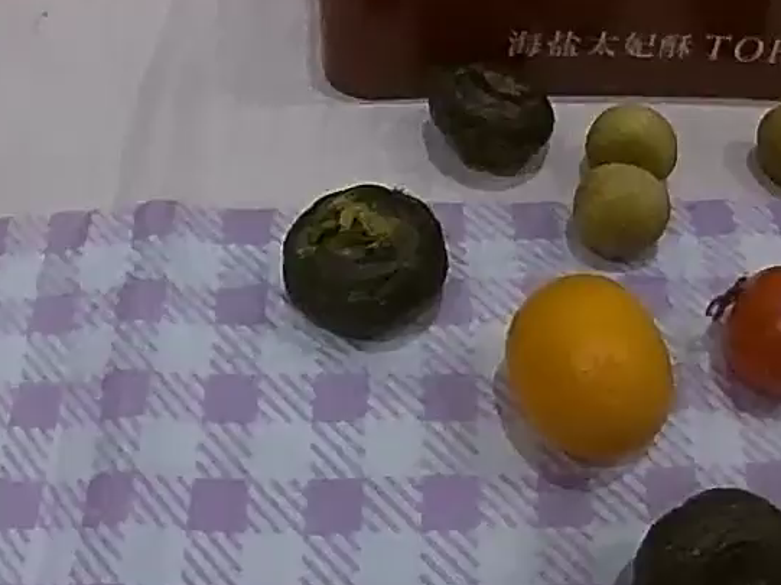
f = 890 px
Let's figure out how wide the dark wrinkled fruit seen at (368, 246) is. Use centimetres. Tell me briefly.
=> 3.8 centimetres, roughly.
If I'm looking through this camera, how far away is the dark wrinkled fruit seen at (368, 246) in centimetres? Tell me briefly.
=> Roughly 19.8 centimetres.
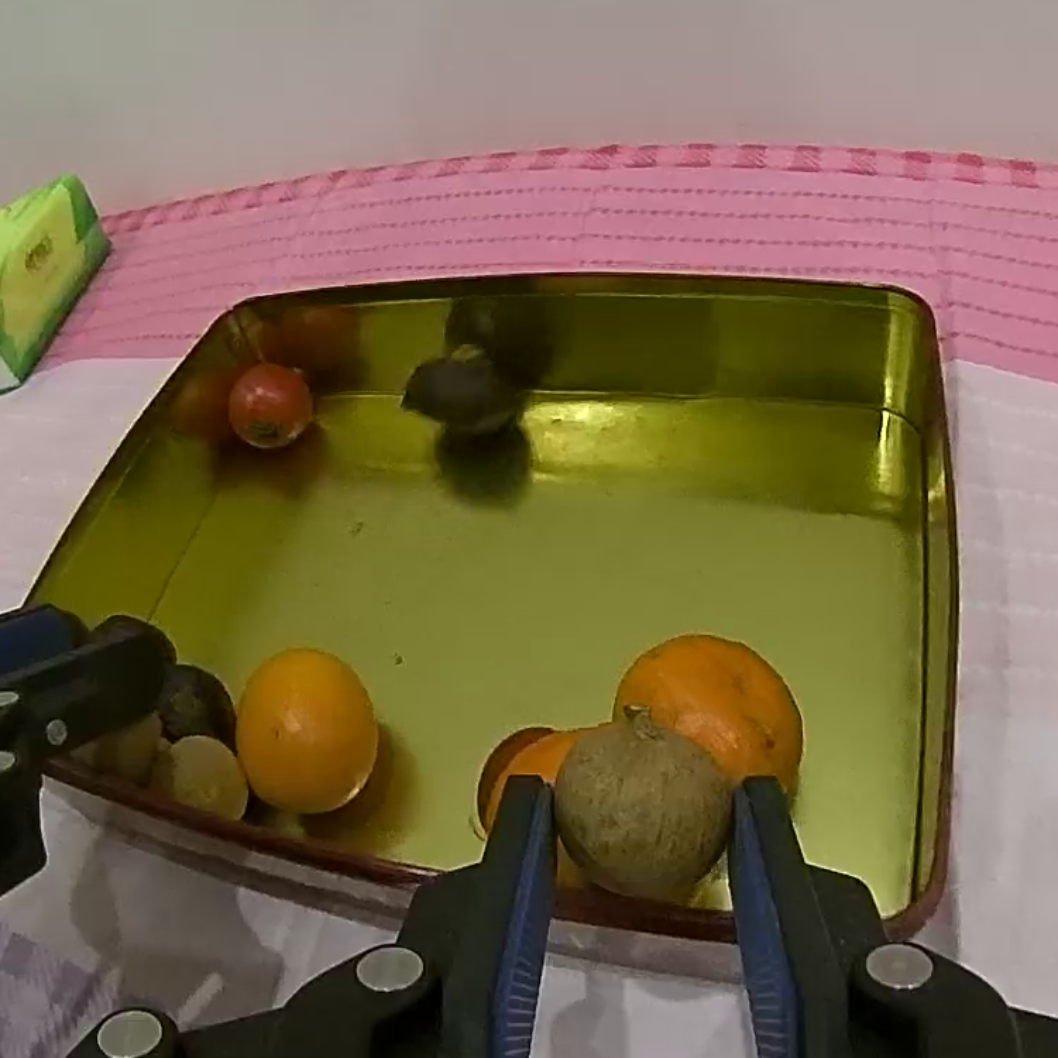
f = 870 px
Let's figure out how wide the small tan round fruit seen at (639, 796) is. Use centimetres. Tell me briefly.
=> 2.4 centimetres, roughly.
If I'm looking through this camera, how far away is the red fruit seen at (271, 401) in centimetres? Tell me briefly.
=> Roughly 27.6 centimetres.
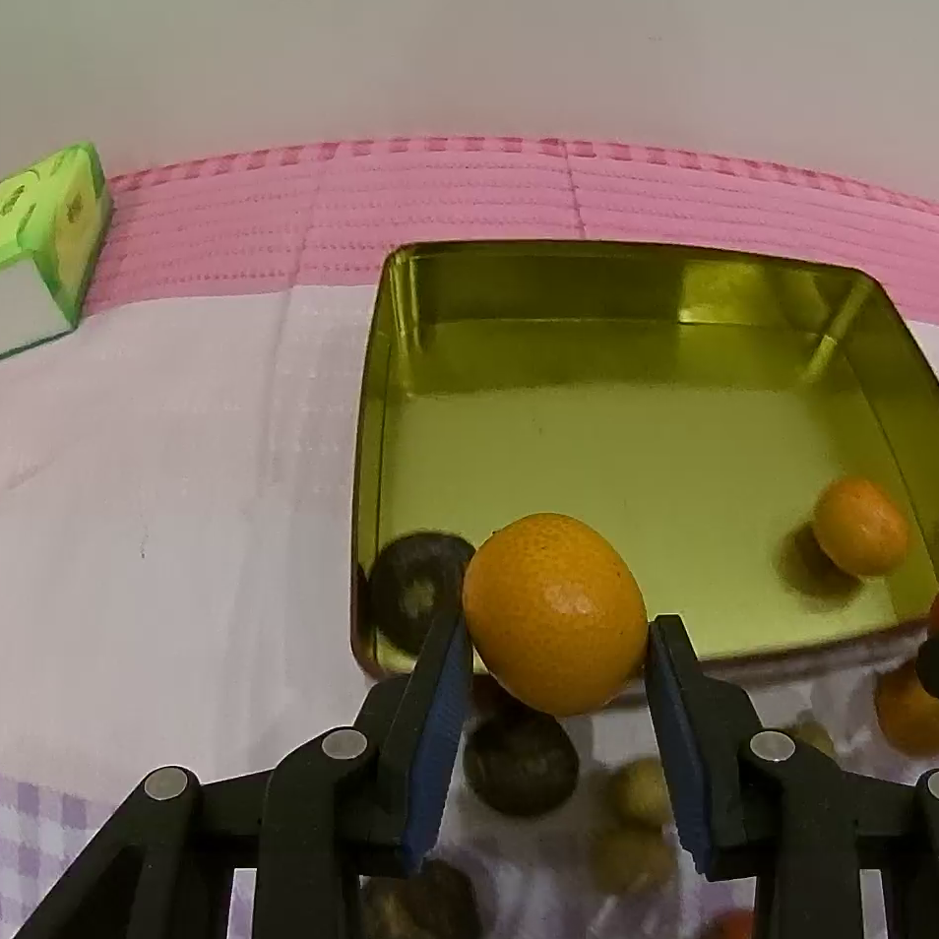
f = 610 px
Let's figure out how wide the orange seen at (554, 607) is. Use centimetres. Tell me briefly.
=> 3.8 centimetres, roughly.
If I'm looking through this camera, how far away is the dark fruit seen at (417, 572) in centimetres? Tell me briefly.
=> Roughly 18.1 centimetres.
